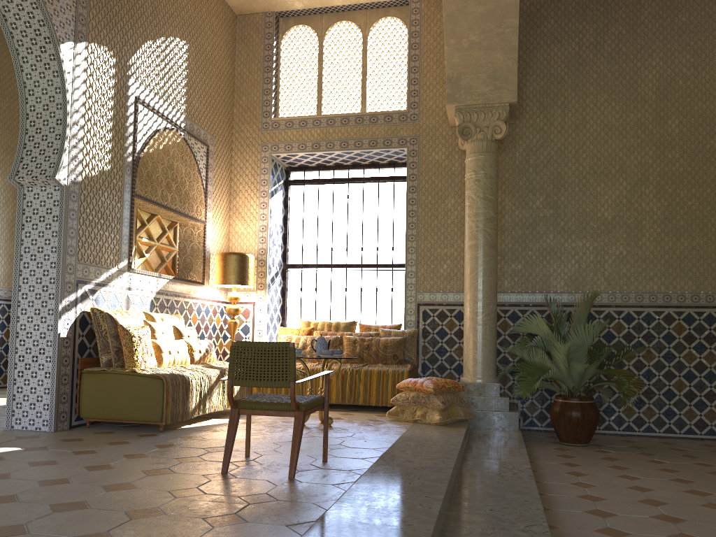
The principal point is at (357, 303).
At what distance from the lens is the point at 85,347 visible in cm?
832

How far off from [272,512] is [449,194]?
857 cm

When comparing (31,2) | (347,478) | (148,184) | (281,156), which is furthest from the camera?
(281,156)

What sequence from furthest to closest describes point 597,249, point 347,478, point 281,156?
point 281,156 > point 597,249 > point 347,478

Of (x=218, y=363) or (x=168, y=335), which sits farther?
(x=218, y=363)

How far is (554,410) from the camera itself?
9831 millimetres

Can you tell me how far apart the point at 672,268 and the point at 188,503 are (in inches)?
374

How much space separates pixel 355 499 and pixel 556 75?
9.60 meters

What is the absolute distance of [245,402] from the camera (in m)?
5.84

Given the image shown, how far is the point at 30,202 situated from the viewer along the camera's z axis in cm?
796

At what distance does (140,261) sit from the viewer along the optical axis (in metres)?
10.0

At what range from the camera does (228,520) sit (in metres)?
4.19

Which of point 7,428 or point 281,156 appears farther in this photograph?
point 281,156

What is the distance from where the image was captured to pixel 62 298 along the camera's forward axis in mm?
7862

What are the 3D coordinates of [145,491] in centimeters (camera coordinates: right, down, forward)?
(-169, 149, 490)

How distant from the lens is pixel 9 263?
13614 millimetres

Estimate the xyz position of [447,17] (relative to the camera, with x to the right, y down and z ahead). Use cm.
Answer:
(147, -472, 1021)

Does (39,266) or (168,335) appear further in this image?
(168,335)

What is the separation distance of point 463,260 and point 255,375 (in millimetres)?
6870

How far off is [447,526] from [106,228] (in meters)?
6.44

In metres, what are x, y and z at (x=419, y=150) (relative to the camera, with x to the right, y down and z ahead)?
(1.20, -2.95, 12.00)

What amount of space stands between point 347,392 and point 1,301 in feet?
26.8

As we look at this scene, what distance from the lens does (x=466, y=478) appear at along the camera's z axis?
646cm
